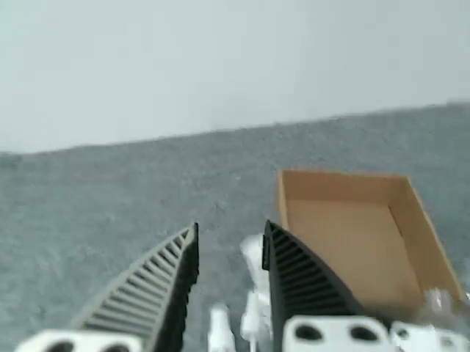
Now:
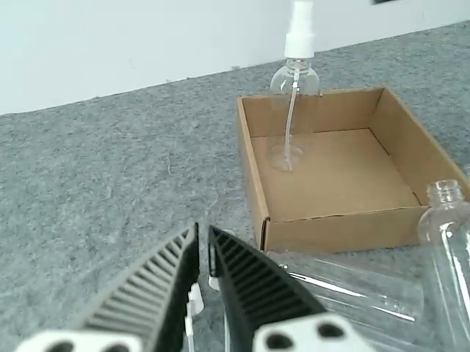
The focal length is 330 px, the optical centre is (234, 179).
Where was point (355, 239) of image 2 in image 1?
hidden
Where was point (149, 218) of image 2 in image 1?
hidden
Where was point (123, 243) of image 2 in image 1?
hidden
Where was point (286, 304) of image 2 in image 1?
on the gripper
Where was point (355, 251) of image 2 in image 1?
hidden
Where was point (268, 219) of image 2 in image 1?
hidden
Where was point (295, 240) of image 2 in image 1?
hidden
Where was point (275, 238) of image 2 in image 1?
hidden
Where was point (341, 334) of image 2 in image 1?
on the gripper
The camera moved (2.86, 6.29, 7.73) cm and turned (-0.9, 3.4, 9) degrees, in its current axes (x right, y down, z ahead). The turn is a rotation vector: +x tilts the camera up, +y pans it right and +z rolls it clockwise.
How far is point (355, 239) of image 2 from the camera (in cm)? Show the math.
Match in image 1: hidden, so can't triangulate
Depth by eye ≈ 26.9 cm
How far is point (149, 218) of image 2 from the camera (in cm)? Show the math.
Match in image 1: hidden, so can't triangulate
Depth by eye ≈ 33.4 cm
